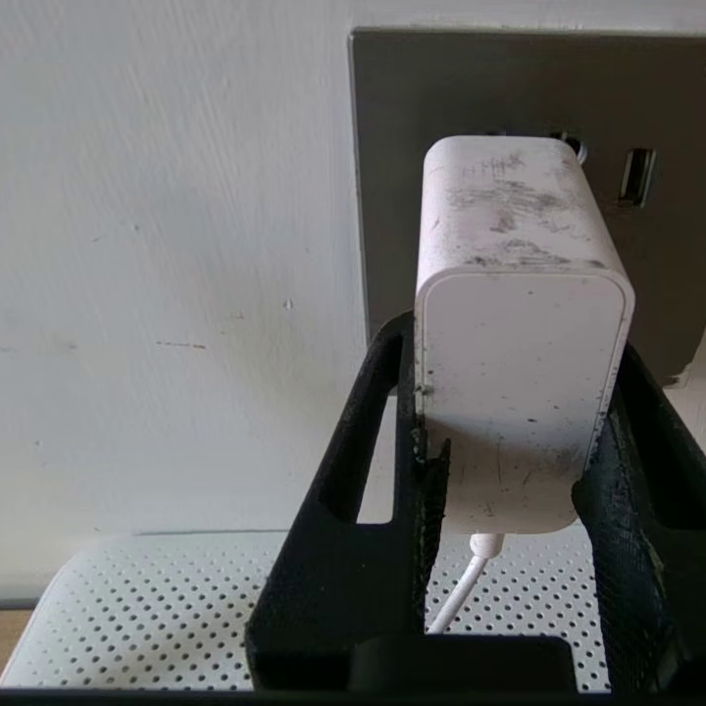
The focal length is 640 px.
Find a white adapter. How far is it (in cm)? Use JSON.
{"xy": [524, 307], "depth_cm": 8.6}
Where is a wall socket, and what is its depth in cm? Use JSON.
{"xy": [659, 101], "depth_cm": 12.8}
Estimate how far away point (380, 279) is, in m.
0.150
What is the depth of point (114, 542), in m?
0.213
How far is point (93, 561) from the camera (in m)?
0.208
